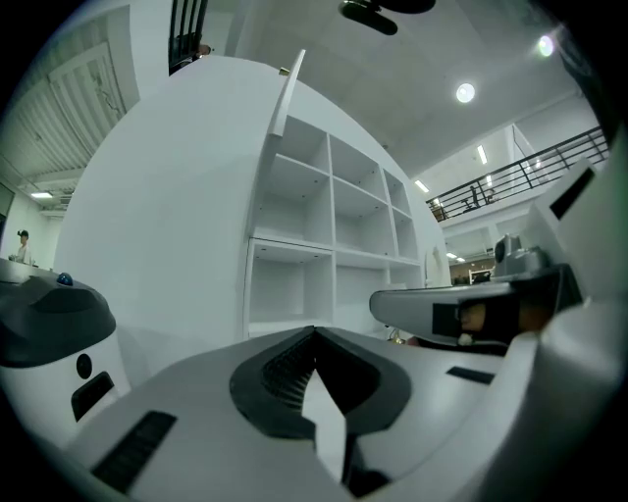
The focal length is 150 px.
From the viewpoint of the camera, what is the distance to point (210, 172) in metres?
0.565

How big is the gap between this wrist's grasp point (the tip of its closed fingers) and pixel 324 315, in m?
0.411

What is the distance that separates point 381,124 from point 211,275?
5.474m

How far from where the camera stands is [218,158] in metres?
0.592

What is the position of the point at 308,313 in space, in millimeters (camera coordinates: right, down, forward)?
(-15, 248, 588)

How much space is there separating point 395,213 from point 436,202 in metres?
4.591

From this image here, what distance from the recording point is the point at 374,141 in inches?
59.59

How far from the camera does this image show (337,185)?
2.022 feet

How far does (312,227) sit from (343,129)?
1.319m

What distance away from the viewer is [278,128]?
0.111m

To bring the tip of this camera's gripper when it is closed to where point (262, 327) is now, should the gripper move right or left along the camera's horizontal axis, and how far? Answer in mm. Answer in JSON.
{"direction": "left", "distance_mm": 147}

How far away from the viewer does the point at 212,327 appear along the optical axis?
1.508 ft

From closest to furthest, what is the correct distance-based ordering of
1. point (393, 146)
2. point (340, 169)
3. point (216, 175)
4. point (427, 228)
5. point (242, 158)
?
point (216, 175)
point (242, 158)
point (340, 169)
point (427, 228)
point (393, 146)

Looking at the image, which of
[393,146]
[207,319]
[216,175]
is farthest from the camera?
[393,146]

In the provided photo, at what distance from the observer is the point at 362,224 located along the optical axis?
0.893 m

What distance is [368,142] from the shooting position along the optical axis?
141.1 centimetres

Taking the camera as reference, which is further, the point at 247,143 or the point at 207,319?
the point at 247,143

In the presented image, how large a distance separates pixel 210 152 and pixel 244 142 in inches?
7.99

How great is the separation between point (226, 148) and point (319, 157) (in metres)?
0.496

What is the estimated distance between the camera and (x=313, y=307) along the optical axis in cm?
55.9

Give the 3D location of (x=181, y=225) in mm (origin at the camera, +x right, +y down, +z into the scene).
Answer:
(-531, -116, 479)

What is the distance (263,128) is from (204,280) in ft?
3.114

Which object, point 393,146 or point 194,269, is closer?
point 194,269

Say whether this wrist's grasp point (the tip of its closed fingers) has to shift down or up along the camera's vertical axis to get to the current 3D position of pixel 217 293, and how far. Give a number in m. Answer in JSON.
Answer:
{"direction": "down", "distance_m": 0.100}

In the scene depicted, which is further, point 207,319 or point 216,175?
point 216,175

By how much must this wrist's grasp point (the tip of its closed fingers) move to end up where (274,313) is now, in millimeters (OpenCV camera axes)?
(-164, 193, 464)

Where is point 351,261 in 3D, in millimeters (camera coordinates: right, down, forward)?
(185, 37, 680)
